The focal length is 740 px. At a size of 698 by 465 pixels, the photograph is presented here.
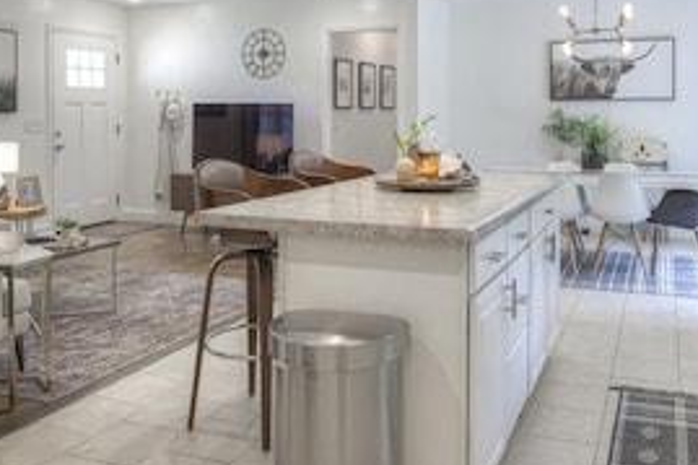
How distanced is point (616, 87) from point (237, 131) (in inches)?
149

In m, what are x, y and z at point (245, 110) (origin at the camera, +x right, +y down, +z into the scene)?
(-1.03, -1.25, 7.42)

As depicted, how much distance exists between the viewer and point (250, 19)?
760 cm

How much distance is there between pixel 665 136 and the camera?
22.3ft

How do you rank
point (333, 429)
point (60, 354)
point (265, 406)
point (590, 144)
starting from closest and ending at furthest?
point (333, 429) → point (265, 406) → point (60, 354) → point (590, 144)

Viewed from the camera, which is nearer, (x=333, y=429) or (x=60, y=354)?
(x=333, y=429)

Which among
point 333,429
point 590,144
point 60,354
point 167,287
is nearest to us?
point 333,429

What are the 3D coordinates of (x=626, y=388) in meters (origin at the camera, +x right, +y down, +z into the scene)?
(1.23, 0.67, 3.31)

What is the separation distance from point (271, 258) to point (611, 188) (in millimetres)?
3154

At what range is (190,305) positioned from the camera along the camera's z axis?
4750 mm

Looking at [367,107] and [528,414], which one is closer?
[528,414]

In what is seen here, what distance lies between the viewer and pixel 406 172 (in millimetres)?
2966

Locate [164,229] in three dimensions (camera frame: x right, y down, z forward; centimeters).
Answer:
(-185, -7, 773)

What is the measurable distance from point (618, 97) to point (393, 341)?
225 inches

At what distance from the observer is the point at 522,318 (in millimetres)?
2773

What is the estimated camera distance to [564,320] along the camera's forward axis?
14.3 feet

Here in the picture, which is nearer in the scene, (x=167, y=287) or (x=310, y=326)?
(x=310, y=326)

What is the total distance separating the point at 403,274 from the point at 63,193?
6.10 meters

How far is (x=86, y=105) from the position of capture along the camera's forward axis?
7683 millimetres

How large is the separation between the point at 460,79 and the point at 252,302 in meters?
5.19

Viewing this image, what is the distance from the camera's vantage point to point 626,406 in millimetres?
3118

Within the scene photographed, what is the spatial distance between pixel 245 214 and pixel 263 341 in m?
0.74

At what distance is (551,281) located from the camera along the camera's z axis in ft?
11.2
